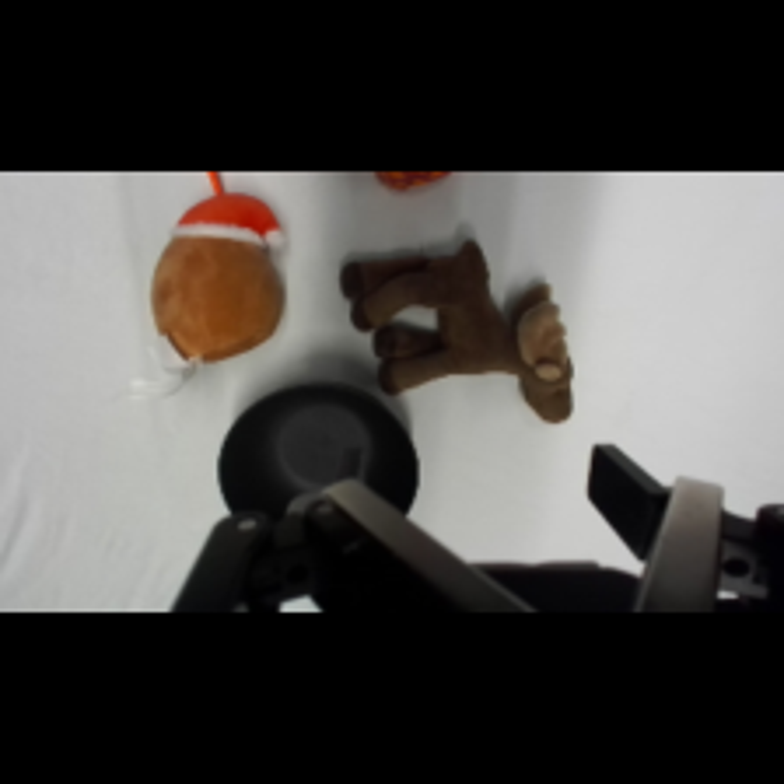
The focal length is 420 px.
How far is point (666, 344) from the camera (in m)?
0.426
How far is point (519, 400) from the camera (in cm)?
43.2
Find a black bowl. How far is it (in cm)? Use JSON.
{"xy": [320, 446], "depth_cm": 42.5}
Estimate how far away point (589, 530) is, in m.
0.494
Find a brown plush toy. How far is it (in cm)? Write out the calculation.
Position in the image: (463, 334)
Endpoints: (350, 301), (564, 340)
Apparent size = sqrt((564 - 350)^2 + (340 - 301)^2) = 218 px
True size ≈ 18.4 cm
Depth = focal length * true size / apparent size = 420 * 18.4 / 218 = 35.4 cm
